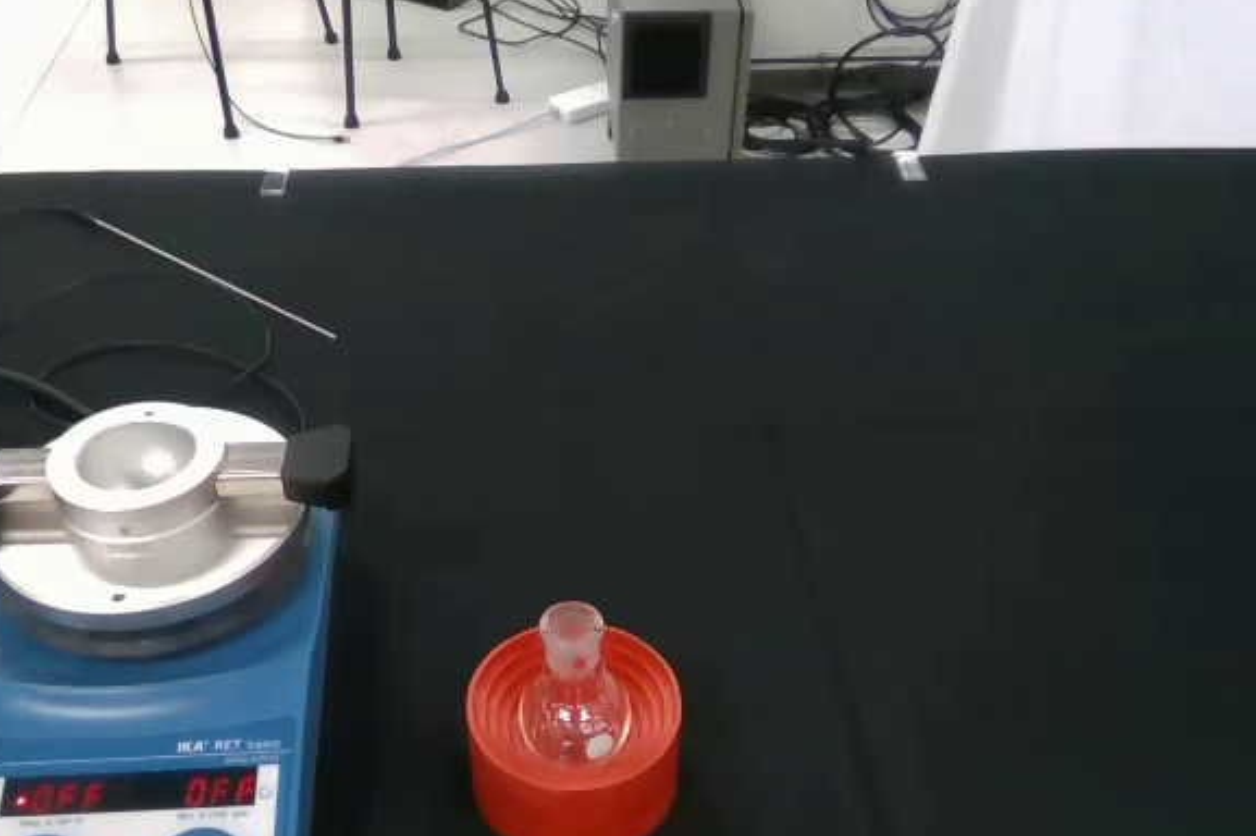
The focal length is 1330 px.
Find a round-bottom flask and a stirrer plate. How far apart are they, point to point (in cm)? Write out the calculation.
Round-bottom flask: pixel (577, 708), depth ~ 56.3 cm
Stirrer plate: pixel (114, 793), depth ~ 53.8 cm
Difference in the image plane ~ 18.9 cm
Depth difference = 56.3 - 53.8 = 2.5 cm
Straight-line distance = sqrt(difference in the image plane**2 + depth difference**2) = sqrt(18.9**2 + 2.5**2) = 19.1 cm
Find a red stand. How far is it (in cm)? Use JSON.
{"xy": [571, 778], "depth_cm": 55.2}
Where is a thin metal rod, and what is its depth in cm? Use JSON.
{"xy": [255, 299], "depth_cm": 90.3}
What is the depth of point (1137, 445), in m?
0.788
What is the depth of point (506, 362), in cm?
85.0
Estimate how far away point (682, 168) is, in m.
1.052
